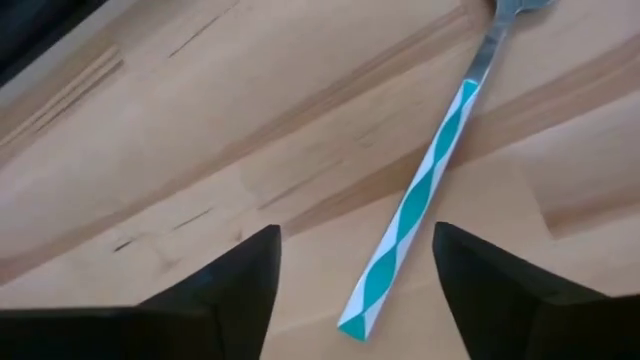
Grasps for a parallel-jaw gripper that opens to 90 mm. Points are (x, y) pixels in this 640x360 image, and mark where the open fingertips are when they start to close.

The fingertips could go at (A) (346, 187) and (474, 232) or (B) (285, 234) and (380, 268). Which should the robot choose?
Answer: A

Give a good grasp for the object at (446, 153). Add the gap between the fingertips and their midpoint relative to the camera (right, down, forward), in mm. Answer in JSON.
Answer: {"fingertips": [[375, 190], [448, 223]], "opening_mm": 33, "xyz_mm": [37, 11, 140]}

